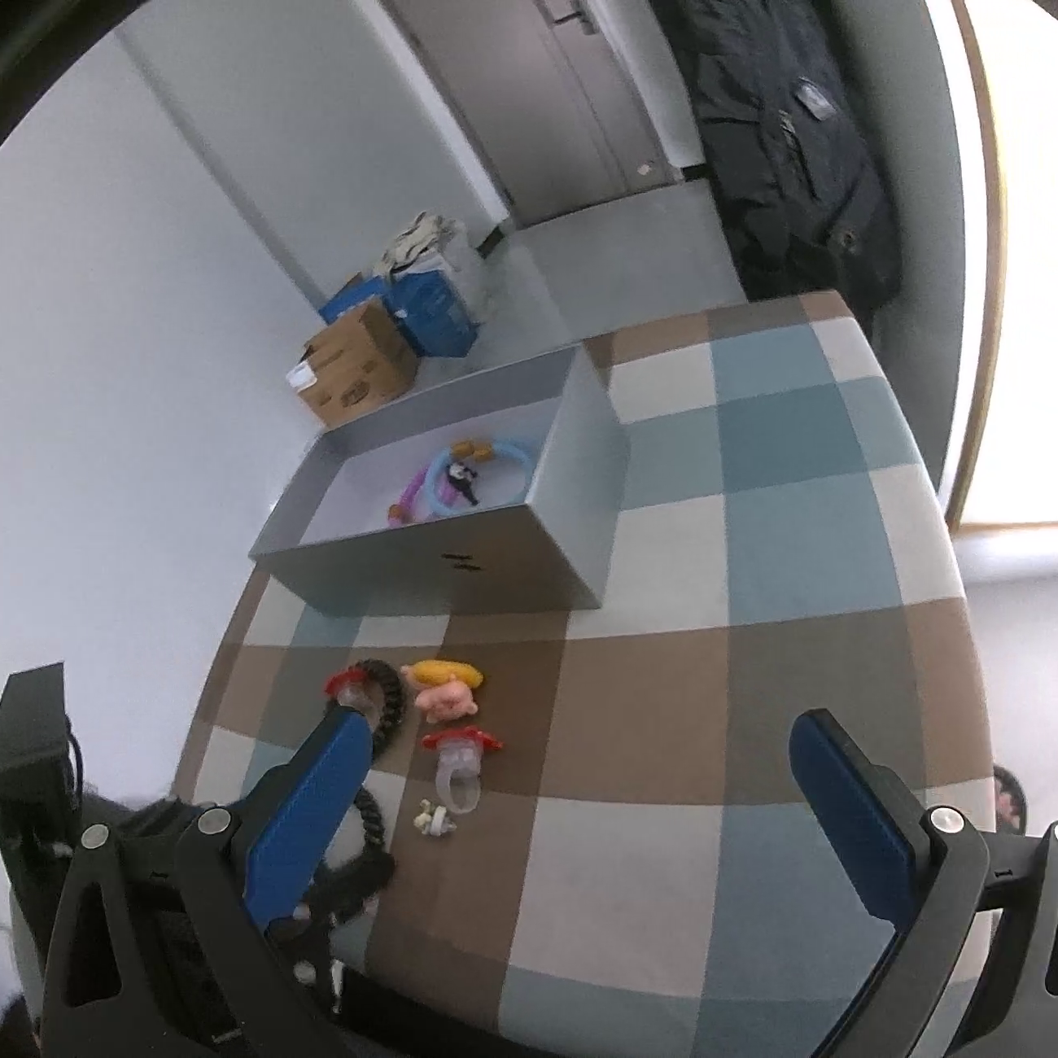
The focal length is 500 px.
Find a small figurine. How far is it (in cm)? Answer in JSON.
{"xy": [440, 684], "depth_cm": 18.5}
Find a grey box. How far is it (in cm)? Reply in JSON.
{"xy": [535, 553], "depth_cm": 17.3}
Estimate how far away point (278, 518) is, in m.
0.245
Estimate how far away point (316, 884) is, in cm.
13.1
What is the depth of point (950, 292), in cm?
25.8
